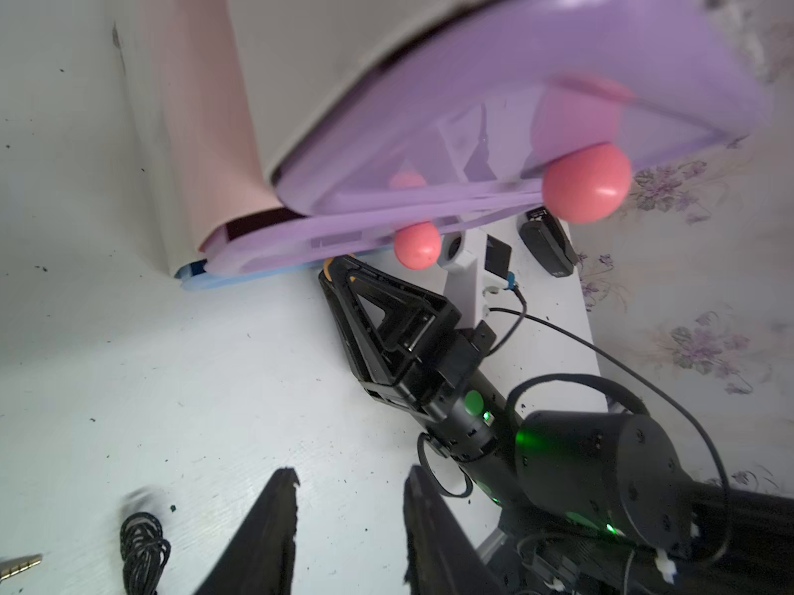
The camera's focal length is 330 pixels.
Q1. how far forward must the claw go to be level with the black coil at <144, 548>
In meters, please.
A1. That'd be 0.034 m.

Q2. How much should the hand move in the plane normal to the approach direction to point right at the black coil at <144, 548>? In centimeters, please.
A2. You'd move 10.6 cm left and 9.8 cm down.

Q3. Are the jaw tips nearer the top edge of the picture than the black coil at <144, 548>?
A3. Yes.

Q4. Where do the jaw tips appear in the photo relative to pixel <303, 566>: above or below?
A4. The jaw tips appear above pixel <303, 566> in the photo.

